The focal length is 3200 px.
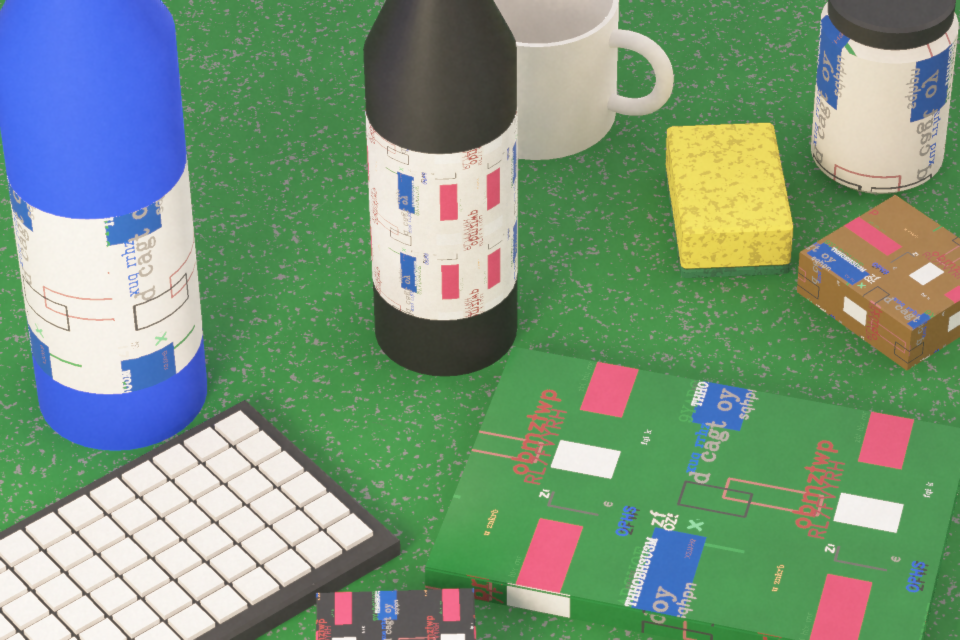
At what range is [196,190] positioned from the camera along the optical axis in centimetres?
179.1

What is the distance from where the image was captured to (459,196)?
1.595m

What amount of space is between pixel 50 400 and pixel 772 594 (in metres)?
0.384

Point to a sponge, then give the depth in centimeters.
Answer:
(728, 200), 172.8 centimeters

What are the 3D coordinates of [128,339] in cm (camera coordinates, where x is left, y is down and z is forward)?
(17.5, 1.0, 158.8)

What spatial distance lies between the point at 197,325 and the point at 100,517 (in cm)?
11.4

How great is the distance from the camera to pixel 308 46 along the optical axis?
6.196 ft

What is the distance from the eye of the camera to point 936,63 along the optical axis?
1.725 metres

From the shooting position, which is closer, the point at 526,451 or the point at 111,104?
the point at 111,104

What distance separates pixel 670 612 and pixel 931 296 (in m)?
0.255

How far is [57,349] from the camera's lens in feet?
5.250

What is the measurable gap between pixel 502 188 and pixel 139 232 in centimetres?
18.8

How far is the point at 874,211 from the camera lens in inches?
67.96

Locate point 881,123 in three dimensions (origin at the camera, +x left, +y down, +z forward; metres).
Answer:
(-0.219, -0.107, 1.743)

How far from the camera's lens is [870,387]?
5.471 ft

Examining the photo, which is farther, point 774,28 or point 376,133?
point 774,28

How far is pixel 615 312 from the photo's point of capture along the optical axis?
1.712 metres

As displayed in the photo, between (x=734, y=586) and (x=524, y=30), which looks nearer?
(x=734, y=586)
